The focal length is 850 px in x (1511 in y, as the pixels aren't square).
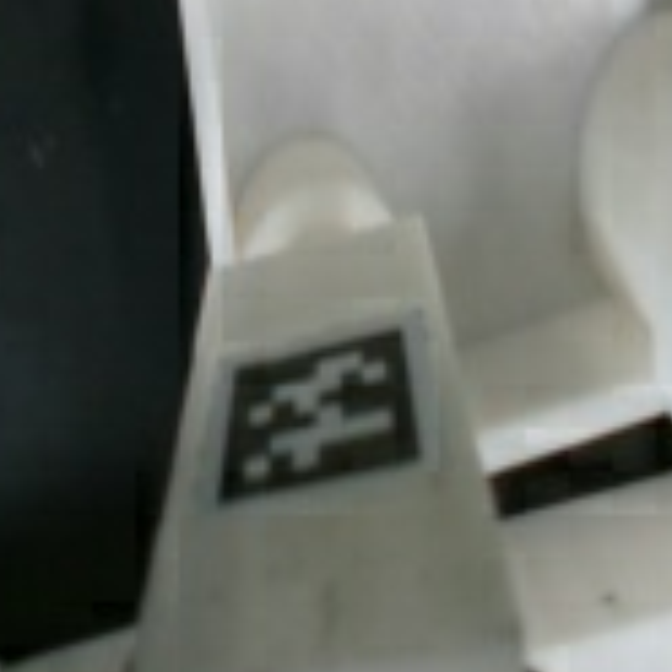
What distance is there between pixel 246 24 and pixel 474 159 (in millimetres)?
45

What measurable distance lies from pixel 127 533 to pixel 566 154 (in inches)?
3.68

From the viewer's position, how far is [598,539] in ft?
0.521

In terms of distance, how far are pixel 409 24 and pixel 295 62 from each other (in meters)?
0.021

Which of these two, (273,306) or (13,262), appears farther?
(13,262)

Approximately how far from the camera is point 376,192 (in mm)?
156

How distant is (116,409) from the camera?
0.161m

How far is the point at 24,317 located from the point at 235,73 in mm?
47

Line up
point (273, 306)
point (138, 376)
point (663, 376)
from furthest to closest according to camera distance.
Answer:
point (138, 376) > point (663, 376) > point (273, 306)

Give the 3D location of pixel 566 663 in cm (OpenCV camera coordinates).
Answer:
(3.9, 3.1, 14.9)

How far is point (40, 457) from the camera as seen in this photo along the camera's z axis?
161 mm

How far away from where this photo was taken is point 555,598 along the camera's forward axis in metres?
0.151

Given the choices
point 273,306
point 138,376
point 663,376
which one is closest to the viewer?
point 273,306

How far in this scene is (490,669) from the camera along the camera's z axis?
0.064 meters

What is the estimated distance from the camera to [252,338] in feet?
0.312

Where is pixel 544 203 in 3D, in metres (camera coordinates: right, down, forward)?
(0.039, -0.014, 0.165)

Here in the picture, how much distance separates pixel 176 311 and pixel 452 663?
105mm

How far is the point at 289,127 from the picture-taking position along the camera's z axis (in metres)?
0.156

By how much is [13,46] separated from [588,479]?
0.394ft

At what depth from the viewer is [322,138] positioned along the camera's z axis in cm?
15.6

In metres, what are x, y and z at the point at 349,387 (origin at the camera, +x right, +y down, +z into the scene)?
(0.001, 0.003, 0.087)

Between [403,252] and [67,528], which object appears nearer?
[403,252]
